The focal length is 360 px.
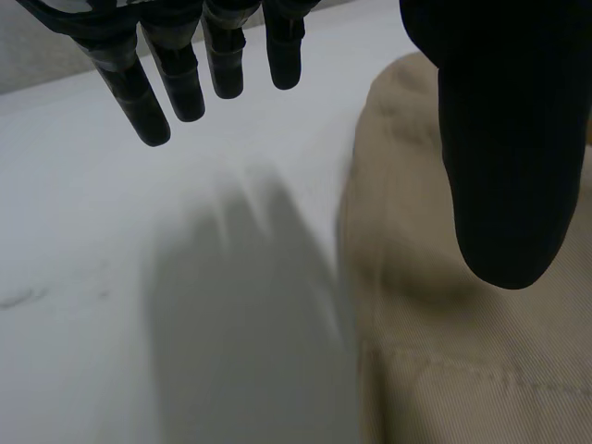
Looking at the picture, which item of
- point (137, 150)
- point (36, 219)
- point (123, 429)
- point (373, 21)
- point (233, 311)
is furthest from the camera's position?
point (373, 21)

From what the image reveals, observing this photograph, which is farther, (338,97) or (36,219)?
(338,97)

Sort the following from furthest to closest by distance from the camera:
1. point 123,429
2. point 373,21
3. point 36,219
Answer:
point 373,21 > point 36,219 > point 123,429

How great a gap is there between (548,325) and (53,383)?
0.675 feet

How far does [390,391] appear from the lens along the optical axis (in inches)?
5.05

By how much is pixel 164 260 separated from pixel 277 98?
0.223 meters

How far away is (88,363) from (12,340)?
0.165 ft

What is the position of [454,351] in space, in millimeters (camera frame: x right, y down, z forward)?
(60, 48, 136)

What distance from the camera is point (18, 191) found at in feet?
0.994

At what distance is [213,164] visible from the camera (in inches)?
10.97

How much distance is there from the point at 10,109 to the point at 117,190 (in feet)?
1.316

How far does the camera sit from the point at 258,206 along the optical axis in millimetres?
224

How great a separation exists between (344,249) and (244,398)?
0.271ft

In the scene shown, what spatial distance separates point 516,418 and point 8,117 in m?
0.637

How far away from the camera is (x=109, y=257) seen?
0.212m

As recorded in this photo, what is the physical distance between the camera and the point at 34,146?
383mm

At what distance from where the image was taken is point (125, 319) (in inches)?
6.86

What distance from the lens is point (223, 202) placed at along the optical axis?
0.772 ft

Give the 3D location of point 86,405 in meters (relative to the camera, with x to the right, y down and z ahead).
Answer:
(-0.084, 0.072, 0.144)

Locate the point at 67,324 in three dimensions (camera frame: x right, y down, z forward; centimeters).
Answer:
(-11.4, 4.9, 17.8)

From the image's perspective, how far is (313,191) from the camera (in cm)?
22.6

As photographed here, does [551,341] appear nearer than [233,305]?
Yes

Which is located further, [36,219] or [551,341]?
[36,219]
